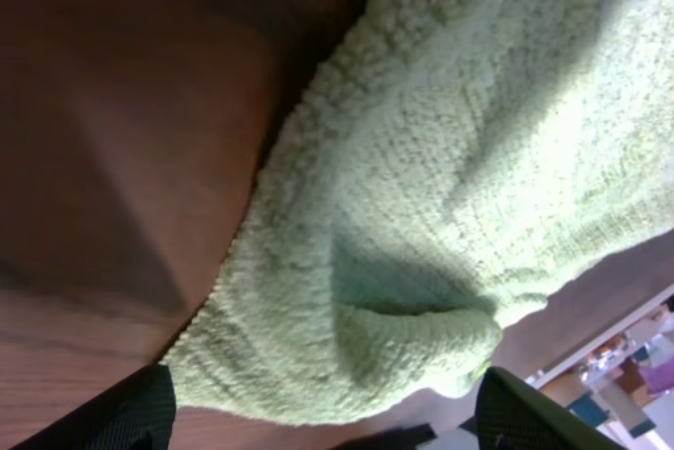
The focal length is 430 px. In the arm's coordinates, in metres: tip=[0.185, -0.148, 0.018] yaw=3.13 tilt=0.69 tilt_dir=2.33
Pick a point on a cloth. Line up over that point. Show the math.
Cloth: pixel (506, 140)
Where the gripper would land: (270, 306)
Gap right in the picture: about 0.074 m
Gap up in the picture: about 0.020 m
Picture right, in the arm's axes = (cos(yaw), sin(yaw)) = (cos(3.13), sin(3.13)) = (-1.000, 0.012)
Picture up, in the arm's axes = (-sin(yaw), cos(yaw)) = (-0.012, -1.000)
Move = gap right * picture right + gap up * picture up = 0.074 * (-1.000, 0.012) + 0.020 * (-0.012, -1.000) = (-0.074, -0.019) m
Goal = tip + move = (0.185, -0.148) + (-0.074, -0.019) = (0.111, -0.167) m
Distance to move = sqrt((-0.074)^2 + (-0.019)^2) = 0.076 m
Lined up already (within 0.02 m)? 0.076 >= 0.02, so no
